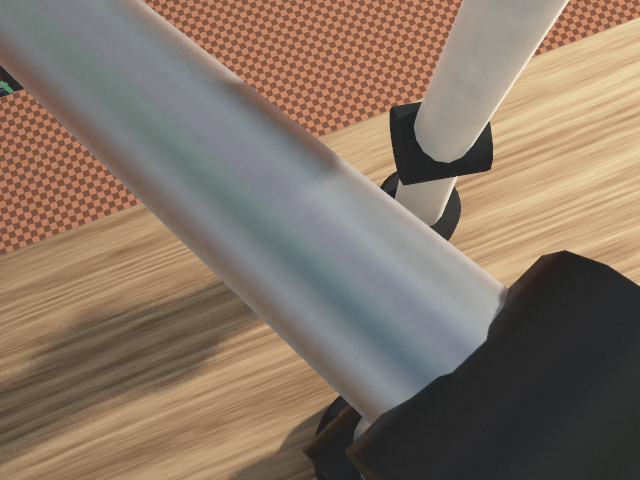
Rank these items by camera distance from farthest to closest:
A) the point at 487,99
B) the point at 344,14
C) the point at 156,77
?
1. the point at 344,14
2. the point at 487,99
3. the point at 156,77

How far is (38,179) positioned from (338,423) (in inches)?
52.72

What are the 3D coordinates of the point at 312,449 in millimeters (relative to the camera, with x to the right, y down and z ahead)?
(-5, 150, 686)

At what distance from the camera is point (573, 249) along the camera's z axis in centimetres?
85.9

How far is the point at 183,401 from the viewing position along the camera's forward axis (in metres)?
0.82

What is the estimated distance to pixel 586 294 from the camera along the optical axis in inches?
12.39

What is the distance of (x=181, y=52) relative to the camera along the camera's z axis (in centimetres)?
43.0

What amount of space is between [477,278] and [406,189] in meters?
0.41

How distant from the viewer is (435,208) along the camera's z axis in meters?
0.78

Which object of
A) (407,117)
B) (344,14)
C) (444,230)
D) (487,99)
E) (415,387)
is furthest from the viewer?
(344,14)

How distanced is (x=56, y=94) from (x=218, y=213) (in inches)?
4.76

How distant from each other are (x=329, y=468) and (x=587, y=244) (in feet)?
1.12

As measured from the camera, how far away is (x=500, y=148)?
885 millimetres

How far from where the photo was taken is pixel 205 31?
6.452 ft

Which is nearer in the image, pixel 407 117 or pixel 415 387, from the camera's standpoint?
pixel 415 387

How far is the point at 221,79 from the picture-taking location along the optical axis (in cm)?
41.9

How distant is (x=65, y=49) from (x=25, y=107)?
1561 mm

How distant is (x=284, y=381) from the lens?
827 mm

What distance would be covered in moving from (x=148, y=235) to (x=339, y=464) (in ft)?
1.00

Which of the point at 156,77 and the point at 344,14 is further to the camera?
the point at 344,14

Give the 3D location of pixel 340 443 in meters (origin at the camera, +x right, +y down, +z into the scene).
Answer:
(0.014, 0.143, 0.673)

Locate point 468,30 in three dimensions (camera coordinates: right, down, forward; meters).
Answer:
(0.071, -0.101, 0.460)

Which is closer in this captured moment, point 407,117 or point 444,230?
point 407,117
